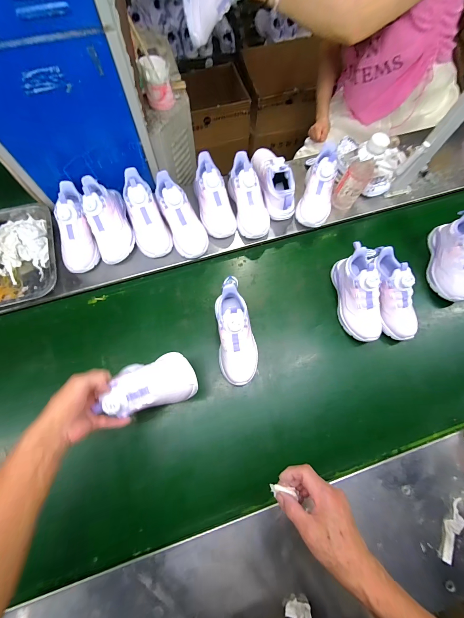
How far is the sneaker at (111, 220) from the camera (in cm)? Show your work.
Edges: (90, 175), (122, 261)
Physical span across the view ≈ 22.5 cm
Span in the image = √((122 − 90)² + (261 − 175)²) = 92 px
Focal length ≈ 260 px
Depth = focal length × physical span ÷ span in the image = 260 × 22.5 ÷ 92 = 63.6 cm
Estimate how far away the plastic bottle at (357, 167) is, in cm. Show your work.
Edges: (386, 134), (332, 206)
Physical span across the view ≈ 22.1 cm
Span in the image = √((386 − 332)² + (206 − 134)²) = 90 px
Depth = focal length × physical span ÷ span in the image = 260 × 22.1 ÷ 90 = 63.8 cm
